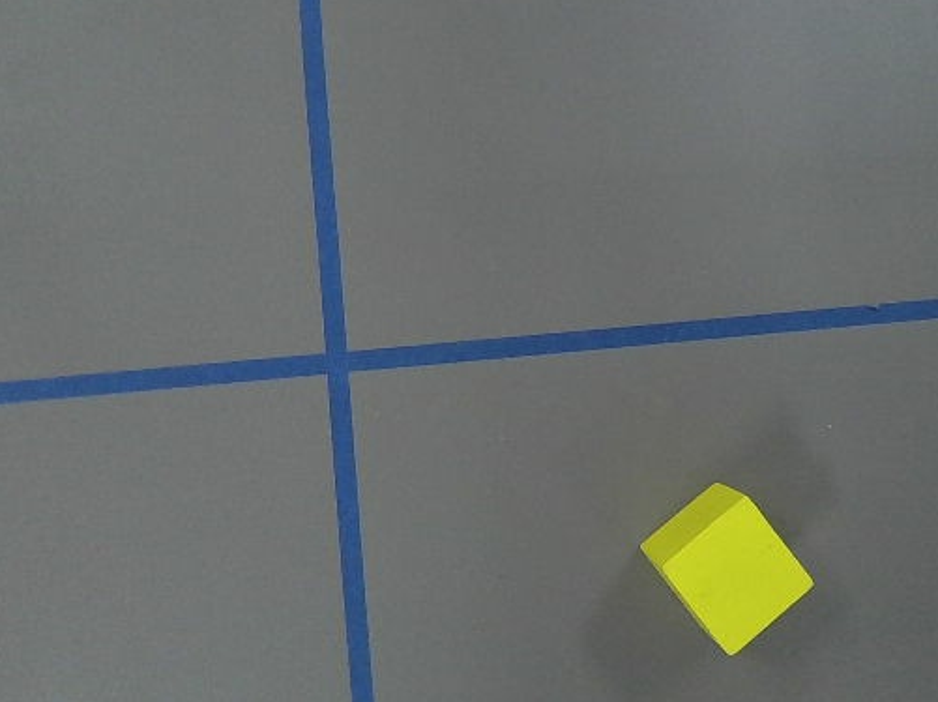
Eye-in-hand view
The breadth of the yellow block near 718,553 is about 64 millimeters.
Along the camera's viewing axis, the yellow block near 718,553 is 376 millimeters out.
